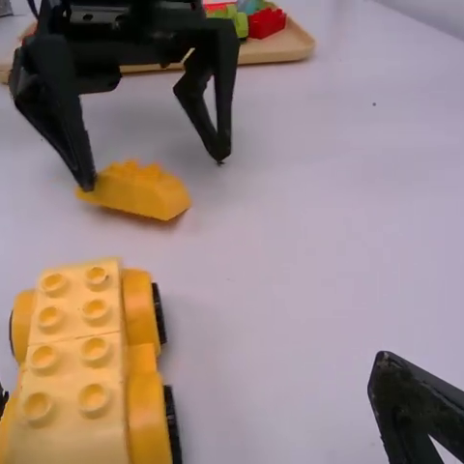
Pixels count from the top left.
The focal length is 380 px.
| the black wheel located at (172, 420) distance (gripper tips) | 3.3 cm. |
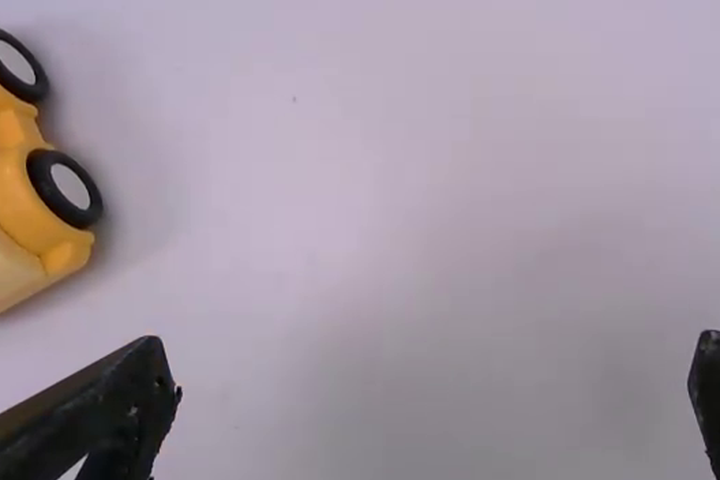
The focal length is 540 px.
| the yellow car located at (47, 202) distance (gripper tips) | 12.6 cm. |
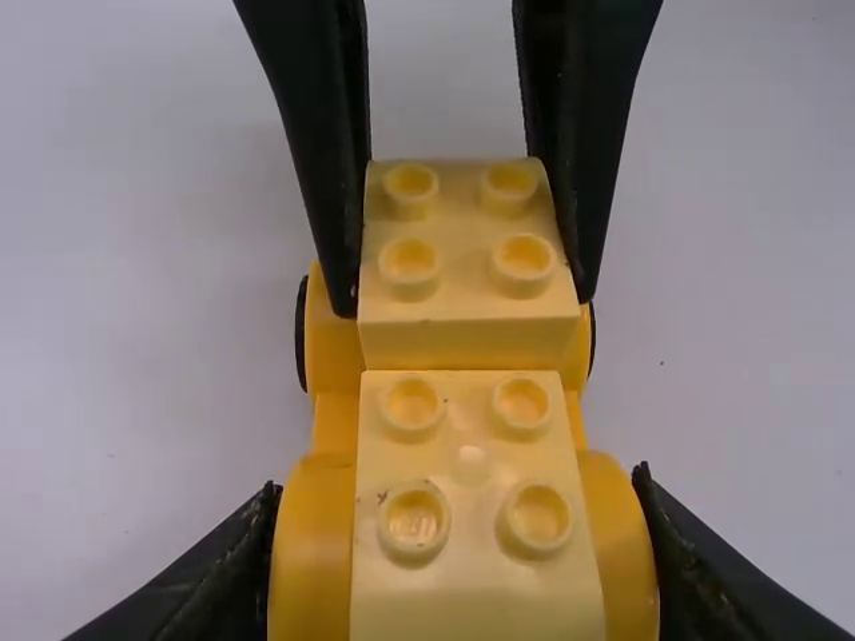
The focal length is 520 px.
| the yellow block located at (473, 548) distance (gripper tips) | 2.9 cm. |
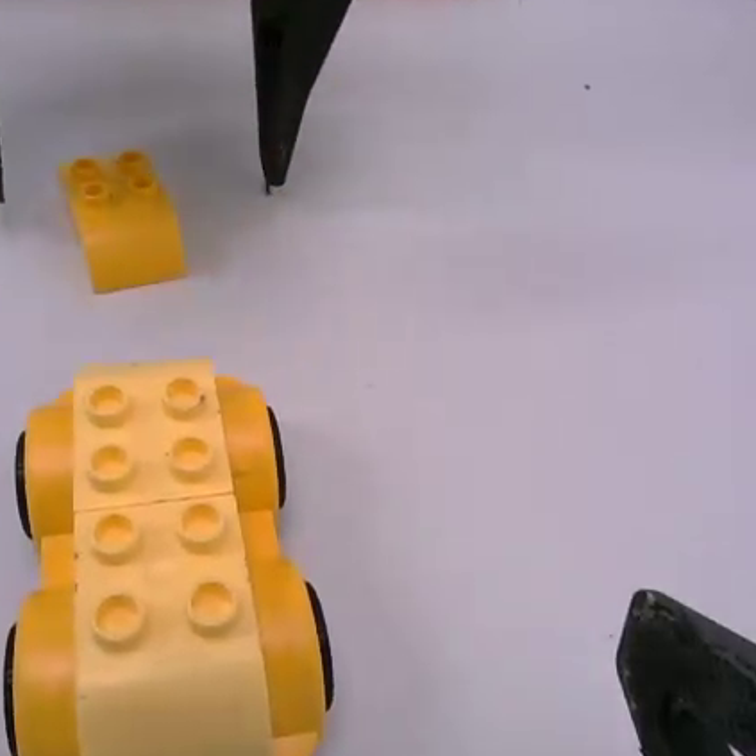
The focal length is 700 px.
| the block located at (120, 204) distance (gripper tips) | 17.2 cm. |
